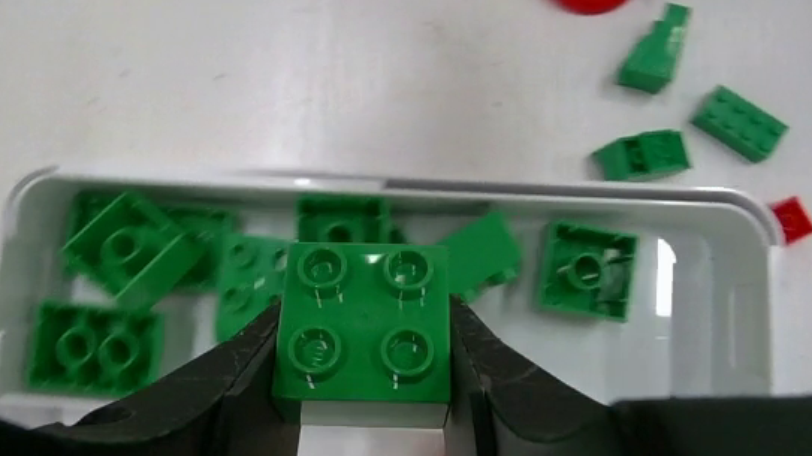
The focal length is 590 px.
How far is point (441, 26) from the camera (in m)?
0.253
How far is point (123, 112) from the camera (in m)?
0.257
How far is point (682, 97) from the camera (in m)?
0.243
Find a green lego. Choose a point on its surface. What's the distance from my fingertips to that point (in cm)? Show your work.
Where the fingertips would meet: pixel (370, 305), depth ≈ 14.9 cm
Green lego: pixel (726, 117), depth ≈ 23.2 cm
Forward = object depth − fingertip depth = 23.2 − 14.9 = 8.3 cm
Right of the fingertips ≈ 13.9 cm
Down from the fingertips ≈ -6.6 cm
Total distance = √(forward² + right² + down²) = √(8.3² + 13.9² + (-6.6)²) = 17.5 cm
